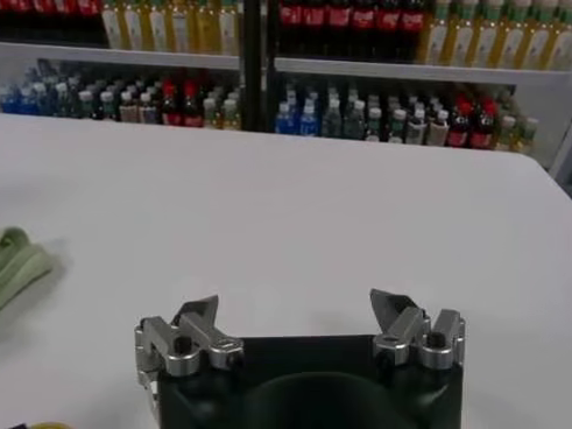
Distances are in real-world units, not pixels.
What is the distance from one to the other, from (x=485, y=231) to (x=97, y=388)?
14.54 inches

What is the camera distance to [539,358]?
273 millimetres

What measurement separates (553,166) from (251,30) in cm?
95.3

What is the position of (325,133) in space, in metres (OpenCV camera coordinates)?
(0.132, -0.270, 1.296)

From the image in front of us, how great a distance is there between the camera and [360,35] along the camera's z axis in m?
1.149

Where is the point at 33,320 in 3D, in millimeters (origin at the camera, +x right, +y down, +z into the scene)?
(-189, 79, 286)

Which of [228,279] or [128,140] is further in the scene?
[128,140]

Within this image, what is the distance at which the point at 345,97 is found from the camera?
4.450 feet

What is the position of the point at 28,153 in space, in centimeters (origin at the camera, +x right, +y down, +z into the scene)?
(-33.0, -7.8, 49.3)

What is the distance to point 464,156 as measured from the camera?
1.712 feet

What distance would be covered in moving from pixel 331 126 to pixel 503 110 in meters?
0.572

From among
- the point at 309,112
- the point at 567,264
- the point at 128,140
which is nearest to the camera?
the point at 567,264

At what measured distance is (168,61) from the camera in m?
1.205

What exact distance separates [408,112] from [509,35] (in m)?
0.341

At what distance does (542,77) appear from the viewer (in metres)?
1.122

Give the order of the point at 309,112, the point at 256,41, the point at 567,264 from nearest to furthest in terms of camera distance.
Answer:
1. the point at 567,264
2. the point at 256,41
3. the point at 309,112

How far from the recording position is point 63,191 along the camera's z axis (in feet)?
1.394

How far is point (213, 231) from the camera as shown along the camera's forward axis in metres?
0.379

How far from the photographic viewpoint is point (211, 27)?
1.176 metres

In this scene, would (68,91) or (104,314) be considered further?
(68,91)

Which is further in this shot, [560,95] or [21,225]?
[560,95]

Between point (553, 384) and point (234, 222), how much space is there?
0.289 metres

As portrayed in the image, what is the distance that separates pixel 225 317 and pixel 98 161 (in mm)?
300
